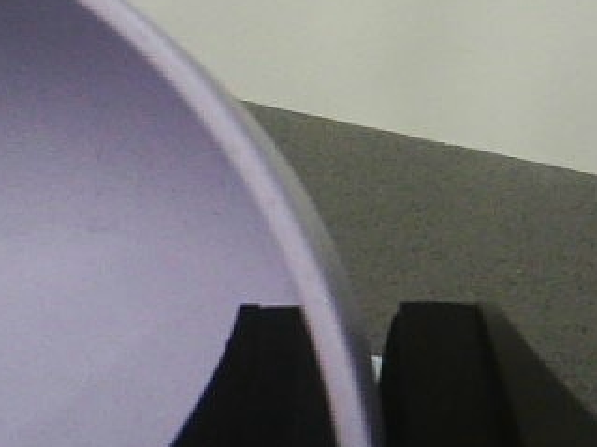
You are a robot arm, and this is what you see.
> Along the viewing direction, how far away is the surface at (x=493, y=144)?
75.0 cm from the camera.
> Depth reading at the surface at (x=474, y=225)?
The surface at (x=474, y=225) sits about 67.3 cm away.
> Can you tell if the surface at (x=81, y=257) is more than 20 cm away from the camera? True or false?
false
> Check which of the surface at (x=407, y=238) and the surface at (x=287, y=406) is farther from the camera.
The surface at (x=407, y=238) is more distant.
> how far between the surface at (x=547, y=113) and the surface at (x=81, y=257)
About 61.1 cm, straight-line.
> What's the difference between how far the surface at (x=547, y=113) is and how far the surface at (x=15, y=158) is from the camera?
I'd say 56.4 cm.
